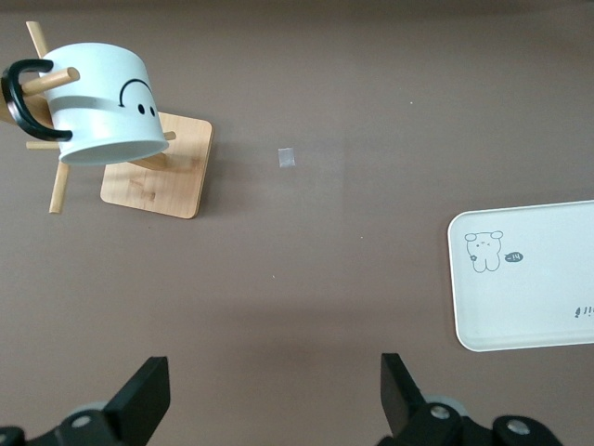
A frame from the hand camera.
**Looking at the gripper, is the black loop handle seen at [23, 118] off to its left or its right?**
I'm going with left.

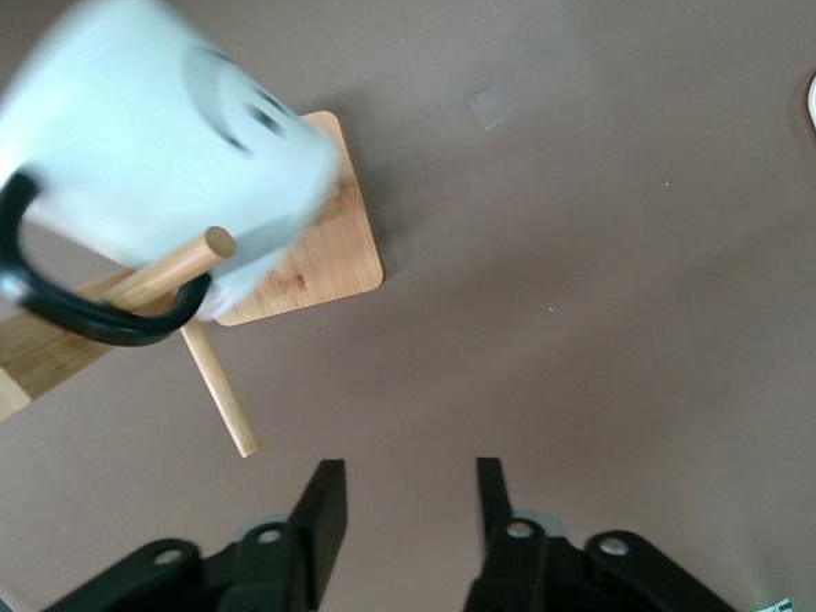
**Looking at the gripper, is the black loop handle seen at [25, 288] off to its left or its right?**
I'm going with left.

